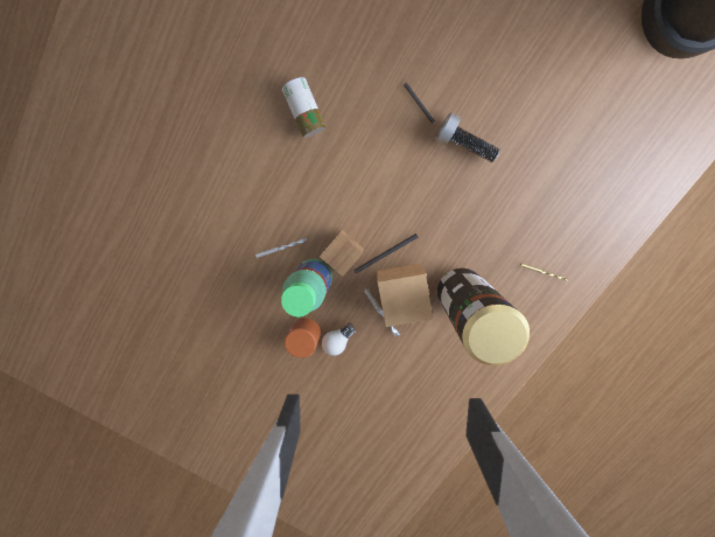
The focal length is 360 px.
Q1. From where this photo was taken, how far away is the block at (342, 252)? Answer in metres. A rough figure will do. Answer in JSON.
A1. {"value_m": 0.38}

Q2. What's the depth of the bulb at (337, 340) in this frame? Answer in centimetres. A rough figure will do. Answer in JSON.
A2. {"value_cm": 41}

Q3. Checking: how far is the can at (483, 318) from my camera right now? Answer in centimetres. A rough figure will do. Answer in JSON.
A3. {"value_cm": 28}

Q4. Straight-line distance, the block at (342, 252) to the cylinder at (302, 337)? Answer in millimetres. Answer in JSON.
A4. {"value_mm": 107}

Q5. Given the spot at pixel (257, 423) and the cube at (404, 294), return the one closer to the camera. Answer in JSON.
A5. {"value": "cube at (404, 294)"}

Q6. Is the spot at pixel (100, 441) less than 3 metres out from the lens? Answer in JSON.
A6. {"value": true}

